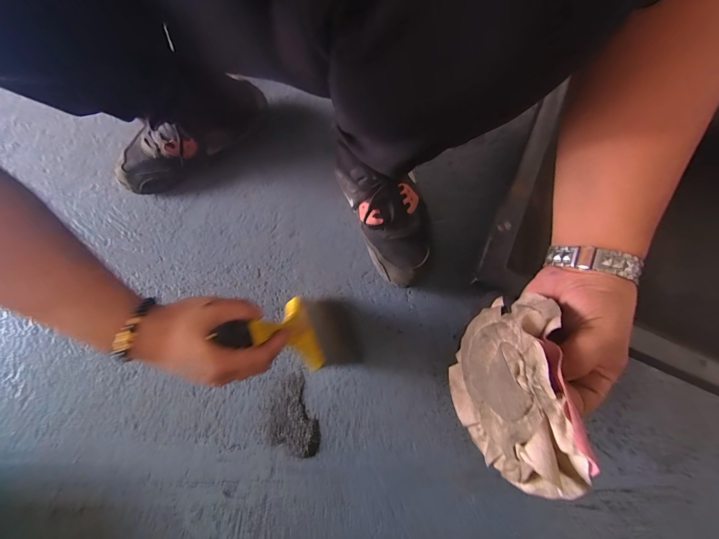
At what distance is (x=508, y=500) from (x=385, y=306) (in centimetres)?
29.6

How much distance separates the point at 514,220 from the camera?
400 millimetres

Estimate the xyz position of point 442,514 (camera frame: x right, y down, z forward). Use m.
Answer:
(0.106, 0.312, 0.411)

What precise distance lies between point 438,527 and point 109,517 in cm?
41.1

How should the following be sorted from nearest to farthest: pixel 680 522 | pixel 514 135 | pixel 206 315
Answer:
pixel 206 315 < pixel 680 522 < pixel 514 135

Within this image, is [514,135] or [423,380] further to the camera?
[514,135]

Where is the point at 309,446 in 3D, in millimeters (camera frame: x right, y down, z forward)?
(-66, 234, 429)

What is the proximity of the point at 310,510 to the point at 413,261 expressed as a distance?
35.2 cm

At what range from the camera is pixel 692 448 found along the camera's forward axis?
1.405 feet

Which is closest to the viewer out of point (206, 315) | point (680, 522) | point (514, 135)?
point (206, 315)

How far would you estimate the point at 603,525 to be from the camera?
1.332 ft

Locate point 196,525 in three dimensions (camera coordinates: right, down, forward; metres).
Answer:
(-0.203, 0.319, 0.405)

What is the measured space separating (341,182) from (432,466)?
412 mm

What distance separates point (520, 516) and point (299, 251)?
472 millimetres

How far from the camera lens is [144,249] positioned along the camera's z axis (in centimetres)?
52.8

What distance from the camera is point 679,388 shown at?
0.446 metres

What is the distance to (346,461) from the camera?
1.400ft

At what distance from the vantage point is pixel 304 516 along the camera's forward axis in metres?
0.408

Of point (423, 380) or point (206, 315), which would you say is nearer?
point (206, 315)

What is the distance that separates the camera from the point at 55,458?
428mm

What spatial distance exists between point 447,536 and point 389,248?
0.378 metres

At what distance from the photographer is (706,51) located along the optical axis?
21.4 centimetres

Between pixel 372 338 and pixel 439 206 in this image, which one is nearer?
pixel 372 338
